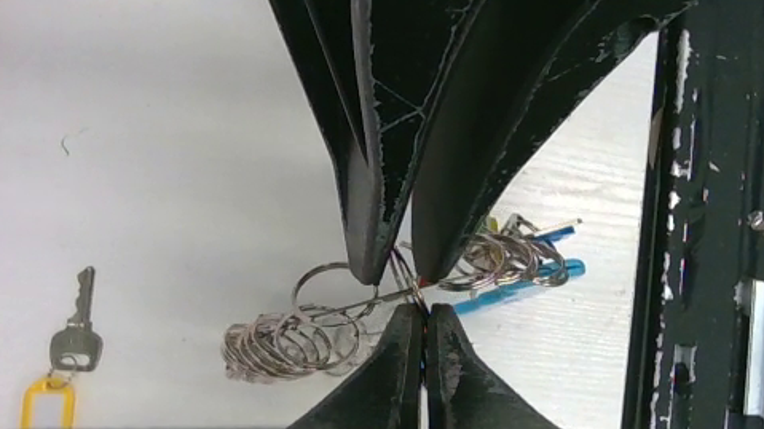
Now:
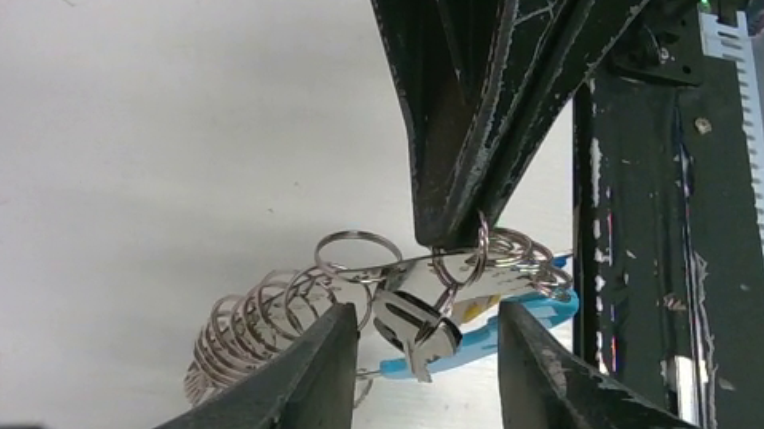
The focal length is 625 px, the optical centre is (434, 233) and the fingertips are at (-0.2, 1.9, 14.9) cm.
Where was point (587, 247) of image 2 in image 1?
[666, 158]
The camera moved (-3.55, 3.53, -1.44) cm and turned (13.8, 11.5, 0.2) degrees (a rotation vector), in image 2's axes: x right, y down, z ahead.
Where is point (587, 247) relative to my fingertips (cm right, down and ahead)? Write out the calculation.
Match in image 1: (666, 158)
Lens distortion: small
Without the rotation = (666, 158) rotated by (-13.8, -11.5, -0.2) degrees = (531, 309)
Shift in y = 309 − 247 = 62 px
Pixels from centre = 309 − 233 = 76 px
Depth = (focal length × move down − pixels from centre × move ahead) / shift = (625 × 3.53 − 76 × (-1.44)) / 62 = (2206.25 − (-109.44)) / 62 = 2315.69 / 62 = 37.3 cm
Right of the camera = (x − centre x) × depth / focal length = (587 − 434) × 37.3 / 625 = 9.1 cm
Down from the camera = (y − centre y) × depth / focal length = (247 − 233) × 37.3 / 625 = 0.8 cm
From the fingertips = (right, down, depth) − fingertips = (9.1, 0.8, 37.3) − (-0.2, 1.9, 14.9) = (9.3, -1.1, 22.4) cm
Is that point where the fingertips would close? no
